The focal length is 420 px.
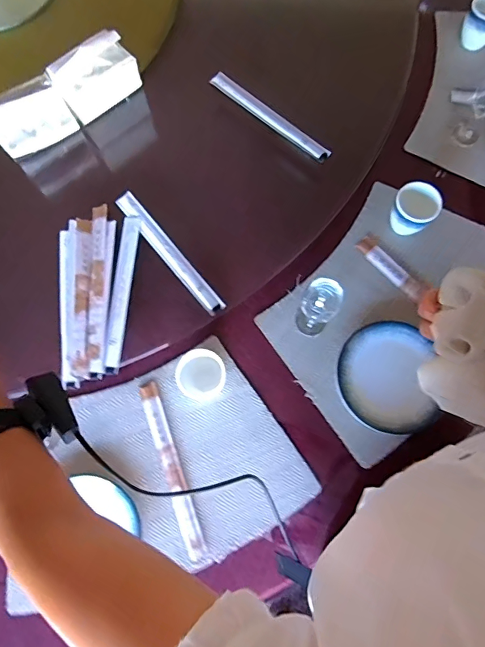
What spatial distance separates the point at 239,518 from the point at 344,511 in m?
0.163

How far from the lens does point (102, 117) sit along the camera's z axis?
2.638 feet

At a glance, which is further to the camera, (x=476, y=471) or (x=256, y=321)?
(x=256, y=321)

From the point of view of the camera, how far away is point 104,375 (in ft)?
2.180

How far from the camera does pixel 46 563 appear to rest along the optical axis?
0.285 meters

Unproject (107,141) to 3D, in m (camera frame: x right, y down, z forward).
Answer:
(-0.272, -0.365, 0.853)

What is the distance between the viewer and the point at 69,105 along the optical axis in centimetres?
75.5

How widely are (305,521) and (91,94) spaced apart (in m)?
0.805

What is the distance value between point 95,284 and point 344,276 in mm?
420

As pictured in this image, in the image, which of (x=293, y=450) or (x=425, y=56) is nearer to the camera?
(x=293, y=450)

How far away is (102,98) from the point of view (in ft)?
2.512

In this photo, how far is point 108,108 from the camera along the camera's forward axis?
0.783 metres

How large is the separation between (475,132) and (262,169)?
1.349ft

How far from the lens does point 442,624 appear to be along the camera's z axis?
20.9cm

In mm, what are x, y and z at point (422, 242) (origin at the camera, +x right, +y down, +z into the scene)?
(318, -143, 748)

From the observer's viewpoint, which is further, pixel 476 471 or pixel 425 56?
pixel 425 56

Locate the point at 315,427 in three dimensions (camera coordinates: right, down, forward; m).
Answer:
(0.117, 0.166, 0.678)

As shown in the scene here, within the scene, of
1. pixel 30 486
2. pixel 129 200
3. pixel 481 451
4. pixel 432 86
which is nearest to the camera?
pixel 30 486

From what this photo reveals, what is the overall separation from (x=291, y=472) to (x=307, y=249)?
391 millimetres

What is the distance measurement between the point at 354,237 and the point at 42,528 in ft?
2.105

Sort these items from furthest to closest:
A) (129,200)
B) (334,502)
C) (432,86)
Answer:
(432,86)
(129,200)
(334,502)

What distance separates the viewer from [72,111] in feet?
2.505

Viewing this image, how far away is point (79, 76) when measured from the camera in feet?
2.425
